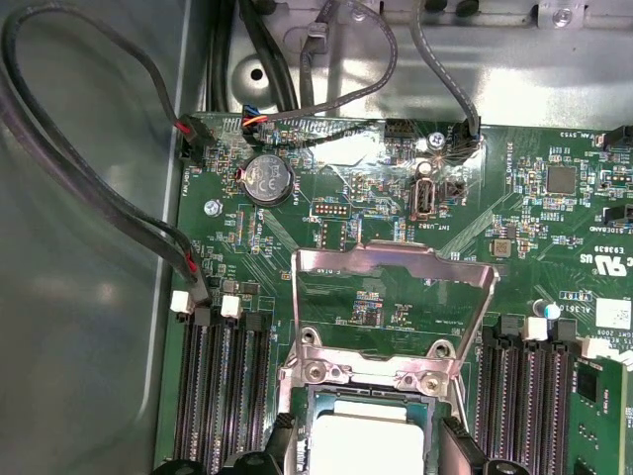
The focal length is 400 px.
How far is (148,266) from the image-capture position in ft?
0.525

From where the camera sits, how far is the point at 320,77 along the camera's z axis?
0.190m

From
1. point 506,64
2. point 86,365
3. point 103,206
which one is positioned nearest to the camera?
point 103,206

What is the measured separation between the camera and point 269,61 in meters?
0.189

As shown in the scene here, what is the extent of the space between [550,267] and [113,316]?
0.169m

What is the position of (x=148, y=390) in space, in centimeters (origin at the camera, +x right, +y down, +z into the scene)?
(-7.1, 6.3, 16.5)

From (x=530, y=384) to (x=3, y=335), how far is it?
173 millimetres

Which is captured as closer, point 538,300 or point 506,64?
point 538,300

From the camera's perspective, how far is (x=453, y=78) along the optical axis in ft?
0.596

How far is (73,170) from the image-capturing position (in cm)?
9.1

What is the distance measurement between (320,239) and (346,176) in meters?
0.029

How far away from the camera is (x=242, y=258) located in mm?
171

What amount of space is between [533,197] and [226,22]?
0.550ft

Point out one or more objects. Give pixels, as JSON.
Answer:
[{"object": "cpu cover", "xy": [396, 260]}]

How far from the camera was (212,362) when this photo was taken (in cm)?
16.6

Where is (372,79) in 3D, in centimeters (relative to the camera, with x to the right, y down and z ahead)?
(2.6, -7.7, 18.6)

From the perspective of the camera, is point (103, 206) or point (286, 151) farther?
point (286, 151)

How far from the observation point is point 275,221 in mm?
171
